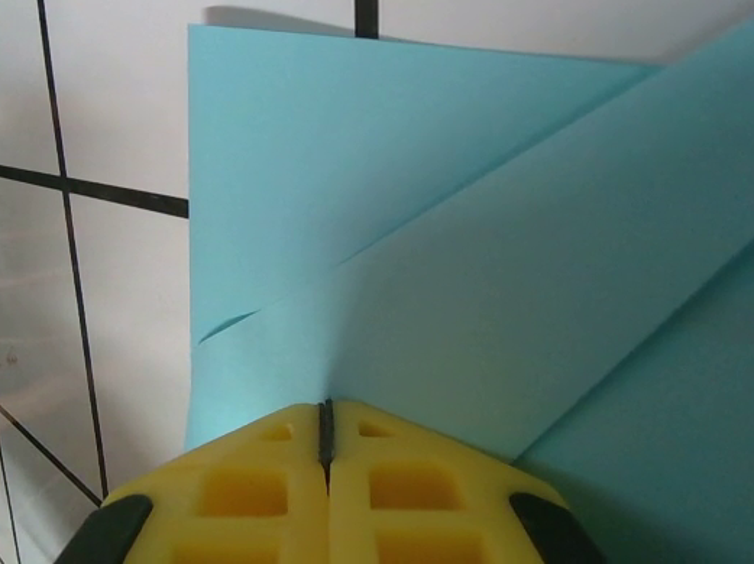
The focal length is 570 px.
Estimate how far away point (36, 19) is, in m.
0.14
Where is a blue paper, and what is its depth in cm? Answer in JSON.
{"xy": [479, 318], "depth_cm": 7.3}
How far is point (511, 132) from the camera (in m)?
0.07
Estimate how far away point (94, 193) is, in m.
0.14
